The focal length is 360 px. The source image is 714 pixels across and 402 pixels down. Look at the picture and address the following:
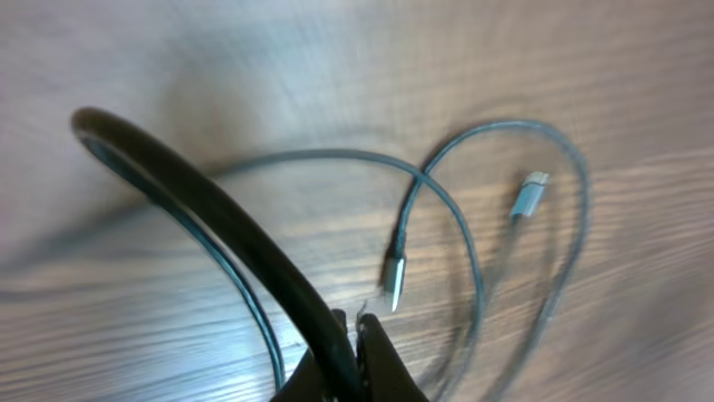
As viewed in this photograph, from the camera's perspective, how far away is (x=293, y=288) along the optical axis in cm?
6.7

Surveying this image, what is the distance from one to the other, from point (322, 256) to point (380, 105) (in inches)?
3.32

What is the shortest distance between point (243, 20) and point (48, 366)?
0.180 metres

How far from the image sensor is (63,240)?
0.154 m

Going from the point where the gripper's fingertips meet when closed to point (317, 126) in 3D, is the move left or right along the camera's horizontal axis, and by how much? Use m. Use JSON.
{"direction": "left", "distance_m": 0.019}

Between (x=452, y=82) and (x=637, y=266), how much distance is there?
0.222 meters

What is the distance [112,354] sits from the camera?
6.78 inches

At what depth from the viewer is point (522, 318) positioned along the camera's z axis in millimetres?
254

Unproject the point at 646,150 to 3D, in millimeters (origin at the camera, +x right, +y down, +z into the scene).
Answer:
(203, -36, 253)

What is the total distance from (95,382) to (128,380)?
14 mm

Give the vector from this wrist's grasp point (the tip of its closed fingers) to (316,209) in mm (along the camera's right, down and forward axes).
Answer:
(-21, -30, 92)

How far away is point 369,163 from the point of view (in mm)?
190

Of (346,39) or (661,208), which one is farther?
(661,208)

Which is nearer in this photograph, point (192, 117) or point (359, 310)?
point (192, 117)

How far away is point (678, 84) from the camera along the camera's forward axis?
0.812 ft

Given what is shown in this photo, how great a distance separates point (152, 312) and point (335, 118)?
0.129 m

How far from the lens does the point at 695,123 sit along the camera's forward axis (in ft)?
0.861

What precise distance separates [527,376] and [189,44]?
1.000 ft

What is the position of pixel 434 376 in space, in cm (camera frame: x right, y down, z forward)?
(5.1, 11.7, 24.1)

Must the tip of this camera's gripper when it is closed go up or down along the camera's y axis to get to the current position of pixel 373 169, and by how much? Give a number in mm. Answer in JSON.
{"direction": "up", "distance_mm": 51}

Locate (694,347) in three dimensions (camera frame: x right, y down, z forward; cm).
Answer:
(31.3, 13.6, 33.4)

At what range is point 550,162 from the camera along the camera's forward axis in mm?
228

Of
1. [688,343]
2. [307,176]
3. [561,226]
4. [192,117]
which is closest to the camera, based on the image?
[192,117]

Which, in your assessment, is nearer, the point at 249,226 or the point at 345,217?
the point at 249,226

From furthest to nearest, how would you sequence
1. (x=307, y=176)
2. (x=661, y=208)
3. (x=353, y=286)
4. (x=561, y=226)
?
1. (x=661, y=208)
2. (x=561, y=226)
3. (x=353, y=286)
4. (x=307, y=176)

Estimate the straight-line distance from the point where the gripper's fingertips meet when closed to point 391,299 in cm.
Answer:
12.4

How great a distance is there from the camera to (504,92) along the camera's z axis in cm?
20.5
